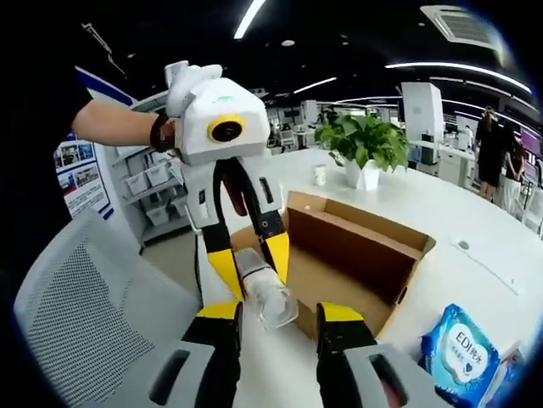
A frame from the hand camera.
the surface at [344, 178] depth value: 81.0 centimetres
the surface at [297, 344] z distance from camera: 21.2 centimetres
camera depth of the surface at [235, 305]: 9.6 centimetres
